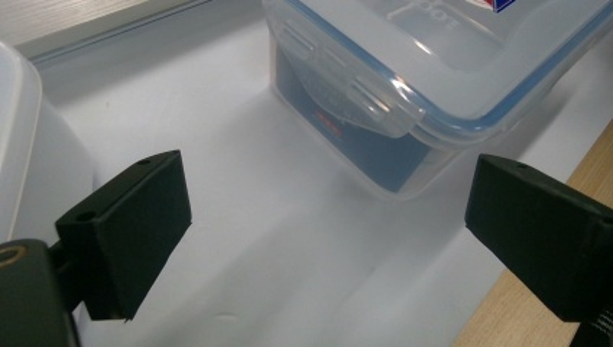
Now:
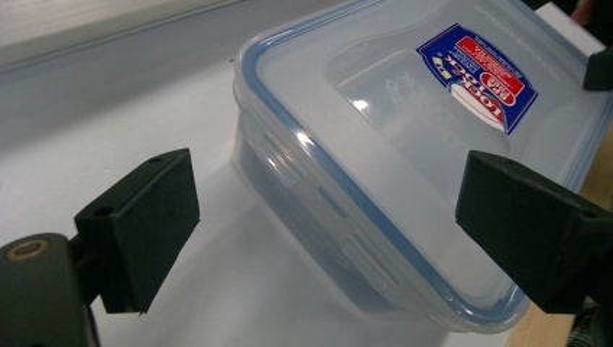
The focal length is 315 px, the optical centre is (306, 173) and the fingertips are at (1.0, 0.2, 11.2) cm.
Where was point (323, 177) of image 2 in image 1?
[326, 39]
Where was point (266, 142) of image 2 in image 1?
[289, 29]
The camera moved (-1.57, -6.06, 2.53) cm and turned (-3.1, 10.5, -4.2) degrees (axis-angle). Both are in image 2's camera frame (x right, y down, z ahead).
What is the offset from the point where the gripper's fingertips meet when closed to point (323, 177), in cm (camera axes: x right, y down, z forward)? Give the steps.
Same point in image 1: (326, 39)
Lens distortion: small
Without the rotation = (326, 39) rotated by (3.1, -10.5, 4.2) degrees = (279, 18)
Disparity in y = 18 - 177 = -159 px
Pixels from centre = 18 - 173 = -155 px
Depth = (focal length × move down - pixels from centre × move ahead) / disparity = (315 × (-6.06) - (-155) × 2.53) / (-159) = (-1908.9 - (-392.15)) / (-159) = -1516.75 / (-159) = 9.5 cm
Right of the camera = (x - centre x) × depth / focal length = (323 - 306) × 9.5 / 315 = 0.5 cm
Down from the camera = (y - centre y) × depth / focal length = (177 - 173) × 9.5 / 315 = 0.1 cm
From the fingertips = (right, down, depth) - fingertips = (0.5, 0.1, 9.5) - (1.0, 0.2, 11.2) = (-0.5, -0.1, -1.7) cm
Between the fingers? yes
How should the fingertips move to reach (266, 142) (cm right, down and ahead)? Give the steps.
Same point in image 1: (289, 29)
Lens distortion: small
Without the rotation = (289, 29) rotated by (3.1, -10.5, 4.2) degrees = (241, 1)
Disparity in y = 1 - 142 = -141 px
Pixels from centre = 1 - 173 = -172 px
Depth = (focal length × move down - pixels from centre × move ahead) / disparity = (315 × (-6.06) - (-172) × 2.53) / (-141) = (-1908.9 - (-435.16)) / (-141) = -1473.74 / (-141) = 10.5 cm
Right of the camera = (x - centre x) × depth / focal length = (266 - 306) × 10.5 / 315 = -1.3 cm
Down from the camera = (y - centre y) × depth / focal length = (142 - 173) × 10.5 / 315 = -1.0 cm
From the fingertips = (right, down, depth) - fingertips = (-1.3, -1.0, 10.5) - (1.0, 0.2, 11.2) = (-2.3, -1.2, -0.7) cm
Between the fingers? maybe
